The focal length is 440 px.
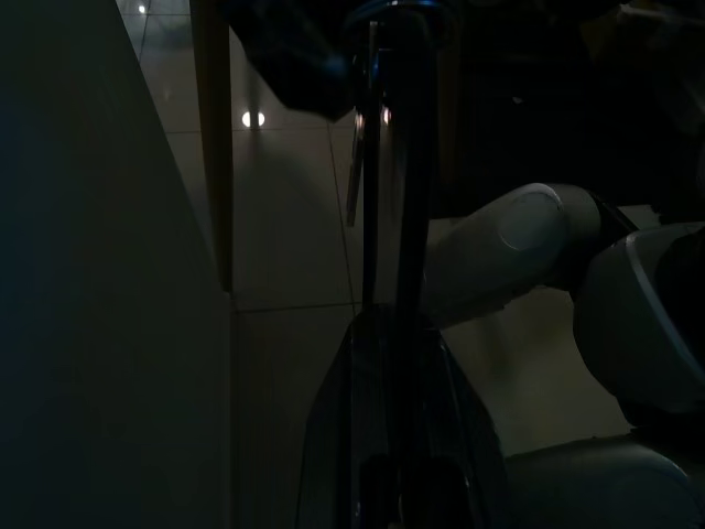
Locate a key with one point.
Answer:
(353,187)

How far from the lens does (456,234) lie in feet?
1.24

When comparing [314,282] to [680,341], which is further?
[314,282]

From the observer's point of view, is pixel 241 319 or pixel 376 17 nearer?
pixel 376 17

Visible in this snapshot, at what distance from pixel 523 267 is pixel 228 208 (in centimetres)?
53.1

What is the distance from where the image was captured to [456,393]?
7.8 cm

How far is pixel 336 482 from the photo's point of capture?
2.64 inches

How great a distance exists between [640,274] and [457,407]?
0.775ft

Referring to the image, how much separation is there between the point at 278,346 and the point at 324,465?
2.629 feet

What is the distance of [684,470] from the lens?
9.82 inches

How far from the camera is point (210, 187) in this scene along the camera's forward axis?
695 mm

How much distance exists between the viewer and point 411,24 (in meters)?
0.10

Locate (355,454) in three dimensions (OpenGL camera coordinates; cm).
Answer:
(0.0, -3.1, -7.0)

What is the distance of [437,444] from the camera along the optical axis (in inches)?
2.75

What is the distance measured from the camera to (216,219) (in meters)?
0.73

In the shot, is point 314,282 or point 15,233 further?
point 314,282

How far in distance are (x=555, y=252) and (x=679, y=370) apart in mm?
110

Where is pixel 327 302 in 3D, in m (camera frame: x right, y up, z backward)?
(-0.057, -0.080, -0.911)
